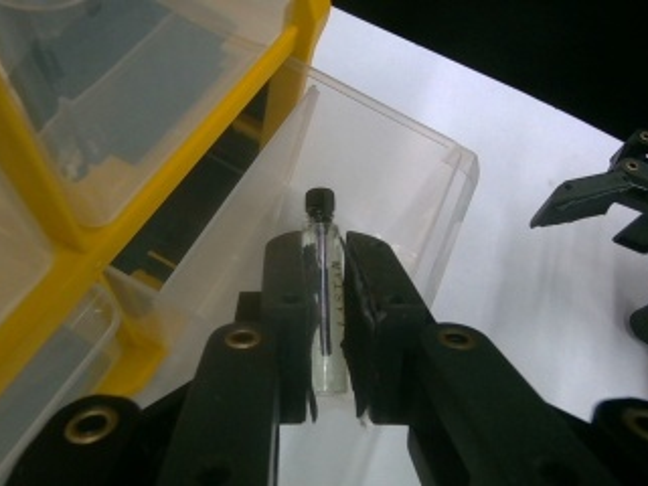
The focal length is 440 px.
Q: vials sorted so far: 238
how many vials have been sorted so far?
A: 238 vials have been sorted so far.
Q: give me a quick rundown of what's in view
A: A black two-finger gripper is around a small clear vial, above an open translucent plastic drawer. A yellow-framed storage unit is on the left, and part of another dark gripper shows on the right over a white surface.
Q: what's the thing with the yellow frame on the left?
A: It's a storage rack or cabinet with clear plastic drawers.
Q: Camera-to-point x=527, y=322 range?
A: 27.6 cm.
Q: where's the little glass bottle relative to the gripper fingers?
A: Between the two fingers
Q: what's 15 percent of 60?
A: 15 percent of 60 is 9.
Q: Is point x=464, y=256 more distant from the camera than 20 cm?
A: Yes.
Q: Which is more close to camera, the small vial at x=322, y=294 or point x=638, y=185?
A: The small vial at x=322, y=294.
